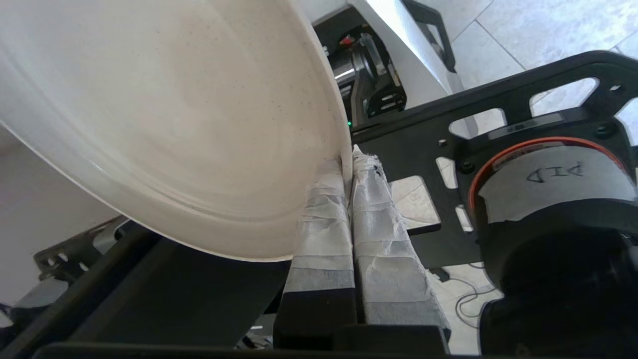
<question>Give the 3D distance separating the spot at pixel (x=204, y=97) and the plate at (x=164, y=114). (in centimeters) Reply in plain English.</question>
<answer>The spot at pixel (x=204, y=97) and the plate at (x=164, y=114) sit about 3.9 centimetres from each other.</answer>
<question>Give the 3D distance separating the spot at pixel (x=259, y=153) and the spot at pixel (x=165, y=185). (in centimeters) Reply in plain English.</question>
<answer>The spot at pixel (x=259, y=153) and the spot at pixel (x=165, y=185) sit about 9.0 centimetres from each other.</answer>
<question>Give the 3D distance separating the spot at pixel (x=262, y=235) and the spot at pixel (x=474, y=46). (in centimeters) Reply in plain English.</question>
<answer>The spot at pixel (x=262, y=235) and the spot at pixel (x=474, y=46) sit about 98.6 centimetres from each other.</answer>
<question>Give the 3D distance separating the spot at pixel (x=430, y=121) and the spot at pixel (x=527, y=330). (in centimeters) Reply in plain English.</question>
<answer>The spot at pixel (x=430, y=121) and the spot at pixel (x=527, y=330) sit about 14.5 centimetres from each other.</answer>
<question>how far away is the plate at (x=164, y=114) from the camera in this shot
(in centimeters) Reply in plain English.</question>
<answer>In this image, the depth of the plate at (x=164, y=114) is roughly 21.4 centimetres.</answer>
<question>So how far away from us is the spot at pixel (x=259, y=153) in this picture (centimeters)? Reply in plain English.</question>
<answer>Measured from the camera, the spot at pixel (x=259, y=153) is 20.2 centimetres away.</answer>
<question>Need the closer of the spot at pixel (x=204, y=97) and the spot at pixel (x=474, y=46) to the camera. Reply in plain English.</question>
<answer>When the spot at pixel (x=204, y=97) and the spot at pixel (x=474, y=46) are compared by distance to the camera, the closer is the spot at pixel (x=204, y=97).</answer>
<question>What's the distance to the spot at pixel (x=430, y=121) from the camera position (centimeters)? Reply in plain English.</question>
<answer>The spot at pixel (x=430, y=121) sits 23.8 centimetres from the camera.</answer>
